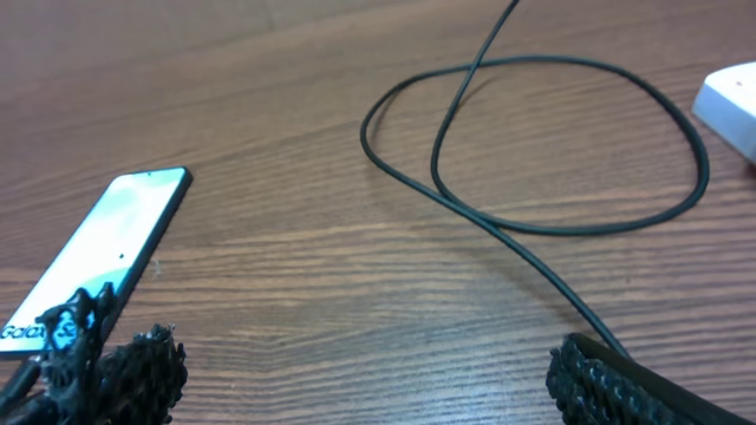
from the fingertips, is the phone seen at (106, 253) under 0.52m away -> Yep
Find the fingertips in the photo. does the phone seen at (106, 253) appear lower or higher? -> Higher
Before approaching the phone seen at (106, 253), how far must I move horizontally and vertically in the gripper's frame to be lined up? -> Left 0.190m, then down 0.068m
